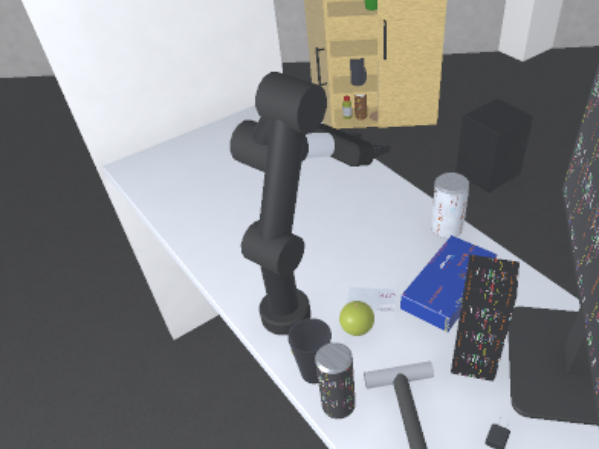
Question: Is the point at (370, 367) in excess of 70 centimetres from the lens?
Answer: yes

Question: How far would I have to move to get from the point at (370, 367) to the can @ (335, 379) in a straight line? No need to be exact.
Answer: 16 centimetres

Question: So is the box @ (485, 316) further from the camera than 30 centimetres, would you say?
Answer: yes

Question: What is the Euclidean distance between the hammer @ (417, 445) and the box @ (485, 316)? No need to be exact.
Answer: 21 centimetres

Question: How far does the hammer @ (417, 445) lie from the point of view of this shot? No need to be exact.
Answer: 77 centimetres

Question: What's the depth of the point at (43, 176) in this frame? No need to be exact.
Answer: 266 centimetres

